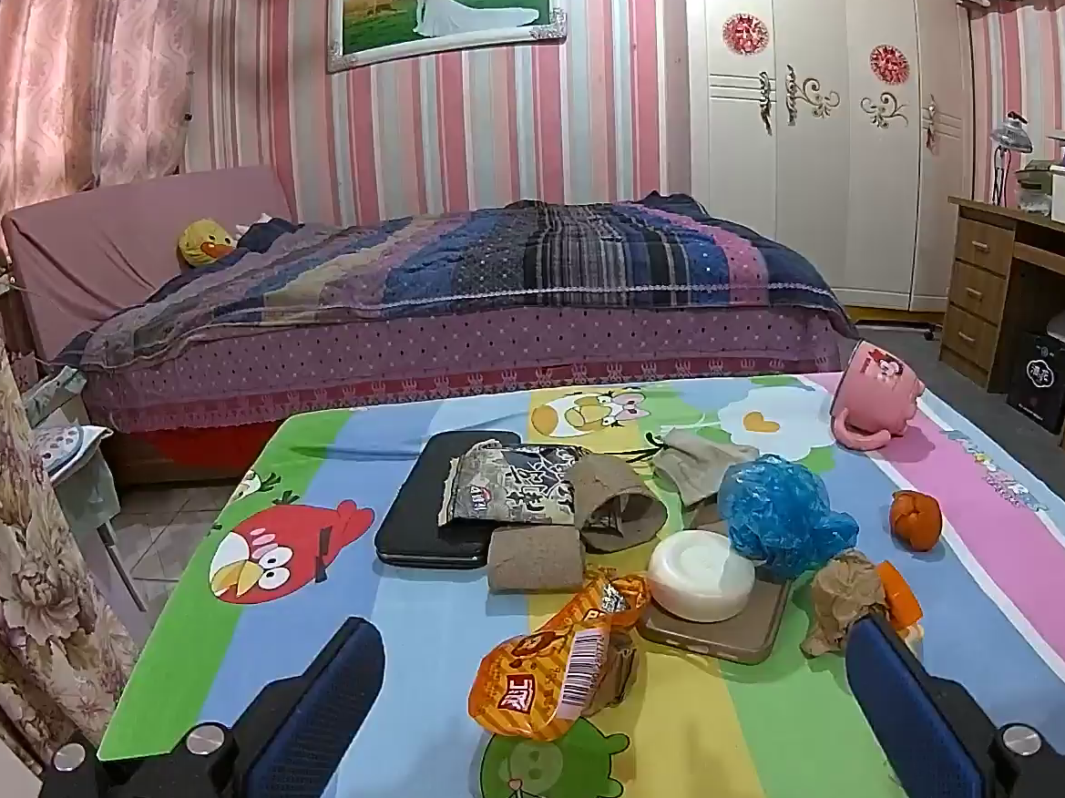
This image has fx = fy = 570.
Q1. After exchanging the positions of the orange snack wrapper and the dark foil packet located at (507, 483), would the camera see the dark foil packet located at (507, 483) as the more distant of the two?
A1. no

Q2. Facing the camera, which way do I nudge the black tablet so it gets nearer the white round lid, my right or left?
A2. left

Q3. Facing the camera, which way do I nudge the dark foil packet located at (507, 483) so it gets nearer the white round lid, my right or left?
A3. left

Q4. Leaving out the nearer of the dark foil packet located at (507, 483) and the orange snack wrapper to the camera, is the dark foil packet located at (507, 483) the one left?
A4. yes

